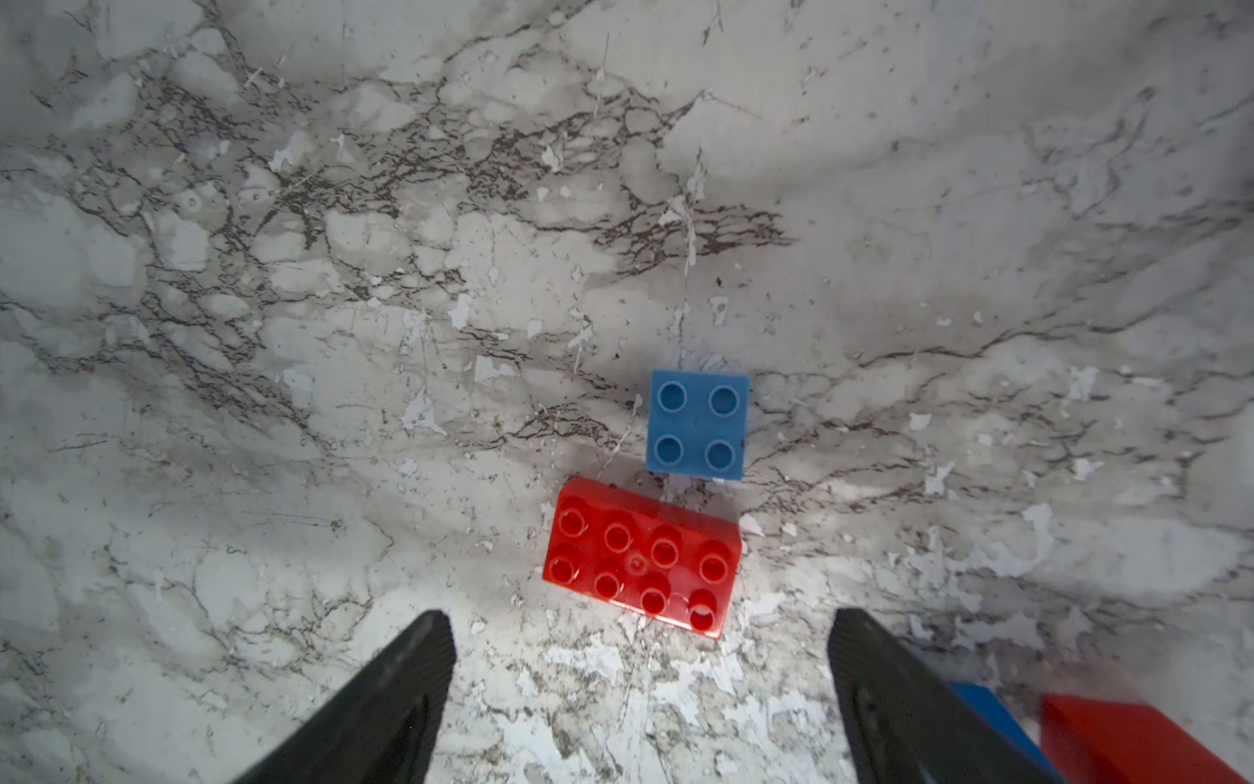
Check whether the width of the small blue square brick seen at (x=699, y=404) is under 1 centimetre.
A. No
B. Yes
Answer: A
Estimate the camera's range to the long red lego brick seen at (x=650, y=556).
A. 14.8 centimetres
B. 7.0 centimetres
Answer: A
